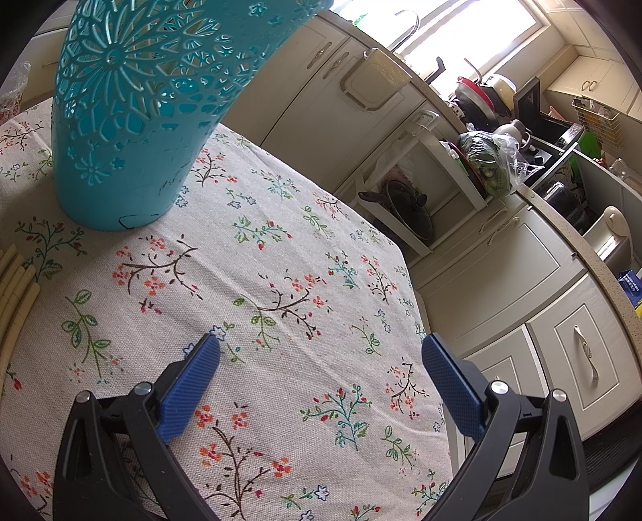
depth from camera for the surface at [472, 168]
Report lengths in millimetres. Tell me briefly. Roughly 899 millimetres.
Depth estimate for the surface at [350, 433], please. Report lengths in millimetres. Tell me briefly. About 145 millimetres.
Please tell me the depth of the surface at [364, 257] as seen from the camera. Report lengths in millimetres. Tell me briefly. Close to 297 millimetres.
